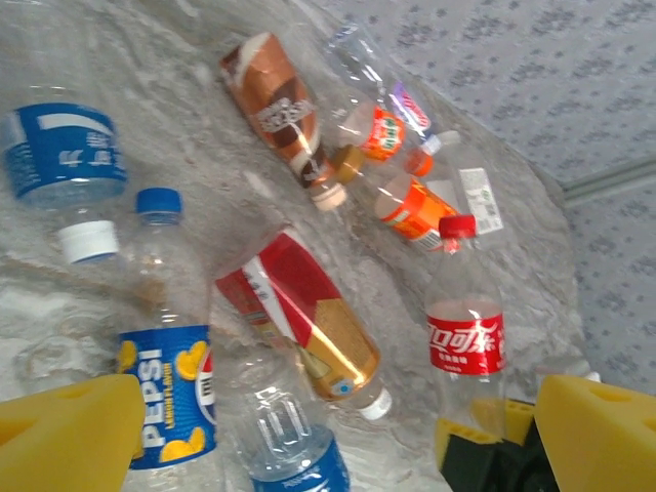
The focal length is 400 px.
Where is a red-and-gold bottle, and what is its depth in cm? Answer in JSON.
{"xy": [308, 318], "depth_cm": 29.7}
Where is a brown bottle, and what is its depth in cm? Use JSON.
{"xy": [276, 103], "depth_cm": 34.2}
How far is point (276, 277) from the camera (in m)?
0.287
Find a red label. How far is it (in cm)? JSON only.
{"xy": [466, 328], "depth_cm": 31.6}
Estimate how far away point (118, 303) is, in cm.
27.7
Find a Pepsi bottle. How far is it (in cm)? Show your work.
Location: (164, 384)
Edges: (121, 342), (208, 338)
Apparent span = √((208 − 121)² + (342 − 338)²) = 87 px
True span ≈ 5.0 cm
Distance from the camera = focal length × true span / apparent span = 400 × 5.0 / 87 = 23.0 cm
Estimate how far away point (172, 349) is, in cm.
23.9
